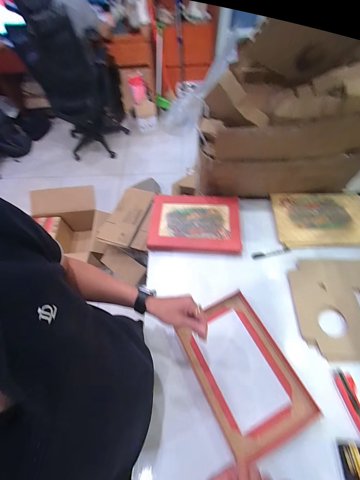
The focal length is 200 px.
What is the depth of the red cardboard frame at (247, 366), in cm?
53.8
